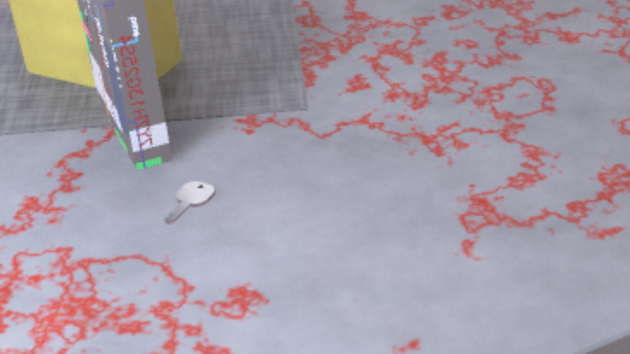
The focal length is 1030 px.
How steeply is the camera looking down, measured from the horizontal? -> 35 degrees
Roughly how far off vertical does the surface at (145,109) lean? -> 0 degrees
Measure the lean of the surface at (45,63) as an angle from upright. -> 0 degrees
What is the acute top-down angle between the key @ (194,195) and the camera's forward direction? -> 30 degrees
